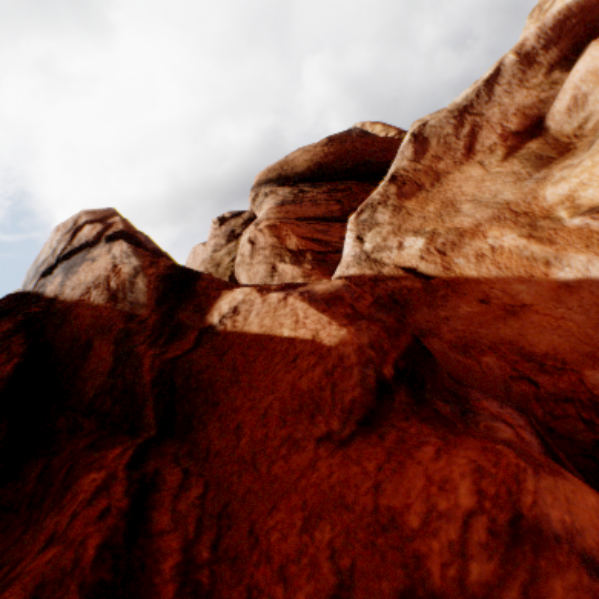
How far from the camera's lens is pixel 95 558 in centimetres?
276

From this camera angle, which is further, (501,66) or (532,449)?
(501,66)

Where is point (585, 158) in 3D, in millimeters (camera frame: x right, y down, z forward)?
(3844, -1879, 6543)

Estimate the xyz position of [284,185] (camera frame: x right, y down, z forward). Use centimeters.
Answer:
(-44, -353, 1531)

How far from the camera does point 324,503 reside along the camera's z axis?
118 inches

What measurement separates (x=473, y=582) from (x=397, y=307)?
15.4 feet

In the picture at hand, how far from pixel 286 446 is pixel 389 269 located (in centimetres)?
448

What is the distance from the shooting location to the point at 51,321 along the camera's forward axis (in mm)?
5627

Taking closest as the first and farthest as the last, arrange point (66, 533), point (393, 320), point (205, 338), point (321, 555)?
point (321, 555)
point (66, 533)
point (393, 320)
point (205, 338)

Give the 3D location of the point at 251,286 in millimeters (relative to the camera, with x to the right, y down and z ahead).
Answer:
(-528, -138, 5415)

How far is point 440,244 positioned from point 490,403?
3317mm

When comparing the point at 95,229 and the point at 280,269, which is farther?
the point at 280,269

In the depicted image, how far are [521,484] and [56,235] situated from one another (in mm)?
7239

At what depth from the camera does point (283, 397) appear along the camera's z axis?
379cm

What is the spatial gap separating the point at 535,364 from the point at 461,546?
3707 millimetres

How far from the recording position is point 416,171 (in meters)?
8.29

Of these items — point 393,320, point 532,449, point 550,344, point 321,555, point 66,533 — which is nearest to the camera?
point 321,555

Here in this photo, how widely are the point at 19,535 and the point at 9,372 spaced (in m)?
1.80

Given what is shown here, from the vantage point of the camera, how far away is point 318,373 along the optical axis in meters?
3.82

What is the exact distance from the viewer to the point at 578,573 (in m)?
2.56

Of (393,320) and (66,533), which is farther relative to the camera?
(393,320)

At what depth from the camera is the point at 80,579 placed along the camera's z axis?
265cm

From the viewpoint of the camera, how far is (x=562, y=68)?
24.1ft
